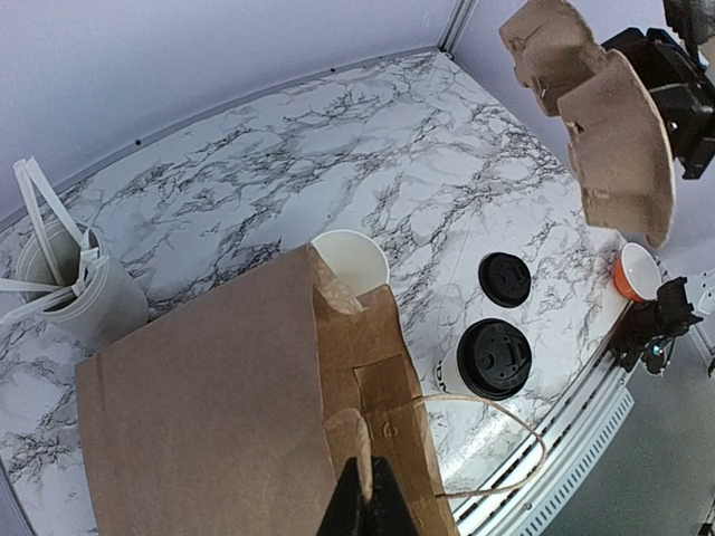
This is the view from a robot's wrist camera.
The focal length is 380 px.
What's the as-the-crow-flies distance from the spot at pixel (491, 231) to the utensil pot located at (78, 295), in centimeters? About 56.9 centimeters.
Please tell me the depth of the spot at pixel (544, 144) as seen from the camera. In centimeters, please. About 74.6 centimeters.
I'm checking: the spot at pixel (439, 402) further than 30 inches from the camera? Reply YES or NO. NO.
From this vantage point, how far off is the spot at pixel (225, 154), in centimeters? About 55.0 centimeters.
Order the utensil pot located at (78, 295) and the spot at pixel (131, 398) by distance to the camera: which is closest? The spot at pixel (131, 398).
